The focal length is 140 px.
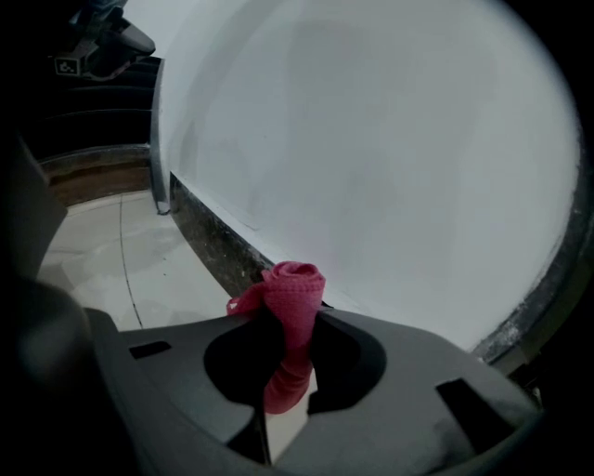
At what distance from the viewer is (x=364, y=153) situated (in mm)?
113

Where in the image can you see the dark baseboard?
[206,244]

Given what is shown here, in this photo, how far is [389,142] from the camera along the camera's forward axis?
0.100 metres

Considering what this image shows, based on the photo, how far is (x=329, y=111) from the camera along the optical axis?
0.115 m

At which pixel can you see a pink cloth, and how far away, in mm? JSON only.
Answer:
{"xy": [291, 296], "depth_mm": 79}

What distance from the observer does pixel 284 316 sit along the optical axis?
0.262 ft

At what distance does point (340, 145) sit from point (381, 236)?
97mm

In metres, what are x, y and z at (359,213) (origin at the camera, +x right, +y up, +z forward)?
(0.060, 0.022, 0.127)

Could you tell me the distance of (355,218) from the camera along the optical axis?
130 mm

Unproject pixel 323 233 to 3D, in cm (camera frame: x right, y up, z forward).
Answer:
(2.8, 0.3, 14.9)

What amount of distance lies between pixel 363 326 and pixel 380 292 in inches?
3.50

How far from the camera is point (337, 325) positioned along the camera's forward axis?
6.8cm

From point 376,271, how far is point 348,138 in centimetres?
13.6

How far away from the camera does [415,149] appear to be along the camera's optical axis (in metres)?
0.091

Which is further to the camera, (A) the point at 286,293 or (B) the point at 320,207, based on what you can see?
(B) the point at 320,207

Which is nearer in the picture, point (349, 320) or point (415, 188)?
point (349, 320)

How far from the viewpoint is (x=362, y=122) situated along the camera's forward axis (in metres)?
0.105

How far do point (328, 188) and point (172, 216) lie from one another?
0.396 metres
